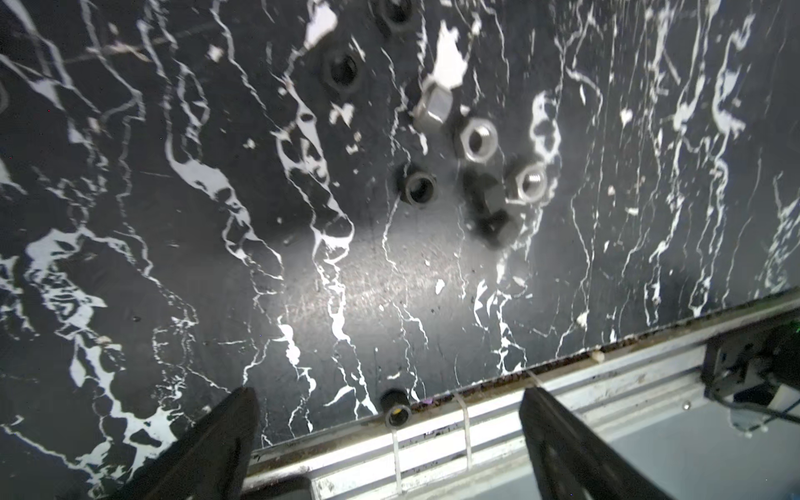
Suppose the small shiny silver hex nut seen at column 526, row 181 is rotated so it points at the black nut seen at column 343, row 65. Does it then point left or right in the camera's view? Answer: left
Hit the small shiny silver hex nut seen at column 526, row 181 sideways toward the nearest side edge of the frame. Which way is that, left or right? Answer: right
